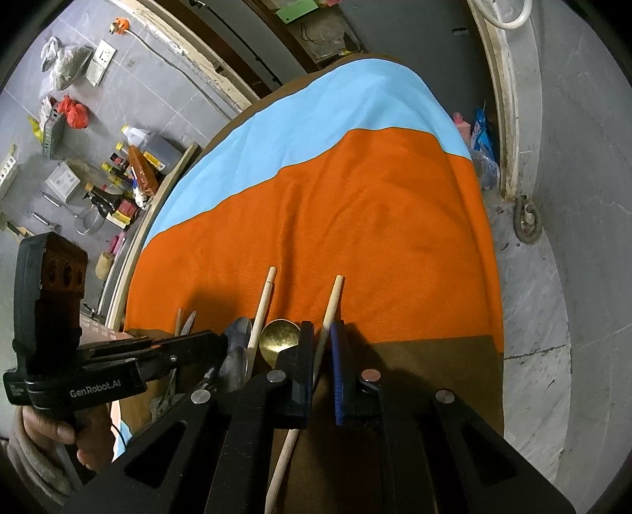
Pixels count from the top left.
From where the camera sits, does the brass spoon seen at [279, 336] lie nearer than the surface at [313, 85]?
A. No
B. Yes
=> B
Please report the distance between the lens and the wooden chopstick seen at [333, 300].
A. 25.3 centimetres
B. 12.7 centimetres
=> B
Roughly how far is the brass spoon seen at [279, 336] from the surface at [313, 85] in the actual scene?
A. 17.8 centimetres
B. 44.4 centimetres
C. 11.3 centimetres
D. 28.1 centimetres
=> D
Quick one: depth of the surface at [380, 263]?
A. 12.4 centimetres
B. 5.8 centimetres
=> A
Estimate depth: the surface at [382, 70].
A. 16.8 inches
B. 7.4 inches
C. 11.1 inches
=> B
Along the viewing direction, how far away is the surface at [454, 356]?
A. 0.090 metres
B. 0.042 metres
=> A
